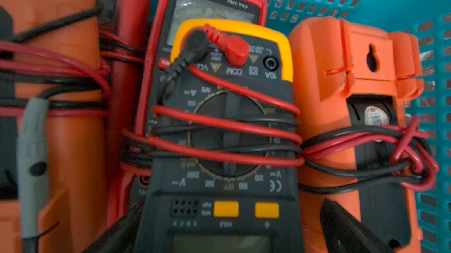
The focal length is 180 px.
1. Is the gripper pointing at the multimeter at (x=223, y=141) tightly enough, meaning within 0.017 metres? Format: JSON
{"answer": false}
